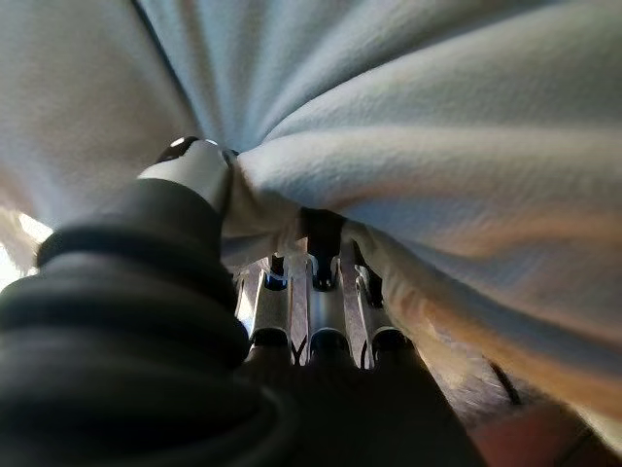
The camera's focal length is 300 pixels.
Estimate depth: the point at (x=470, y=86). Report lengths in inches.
2.5
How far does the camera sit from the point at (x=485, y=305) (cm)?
8.1
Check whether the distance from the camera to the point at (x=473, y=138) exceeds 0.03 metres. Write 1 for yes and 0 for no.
1
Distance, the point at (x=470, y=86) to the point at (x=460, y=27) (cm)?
1.4
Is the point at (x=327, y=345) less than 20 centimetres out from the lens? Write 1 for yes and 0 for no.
1
